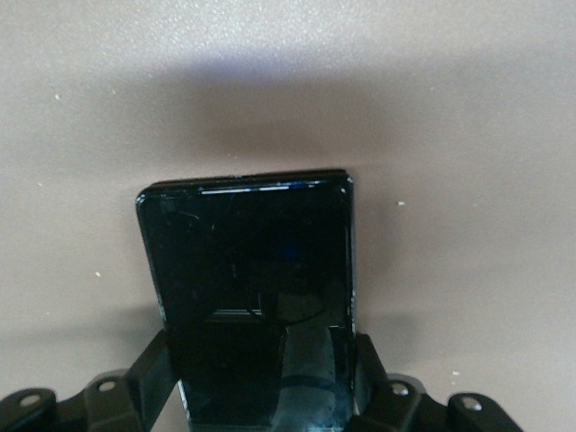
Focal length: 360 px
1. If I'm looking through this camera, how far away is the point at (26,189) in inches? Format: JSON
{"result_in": 4.9}
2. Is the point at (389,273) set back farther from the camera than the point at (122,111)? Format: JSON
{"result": true}
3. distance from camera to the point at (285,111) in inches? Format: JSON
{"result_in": 4.6}
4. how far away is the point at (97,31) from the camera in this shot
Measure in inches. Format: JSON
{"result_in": 4.2}
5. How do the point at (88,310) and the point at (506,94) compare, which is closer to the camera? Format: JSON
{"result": "point at (506,94)"}
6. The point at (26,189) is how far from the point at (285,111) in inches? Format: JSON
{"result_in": 3.7}
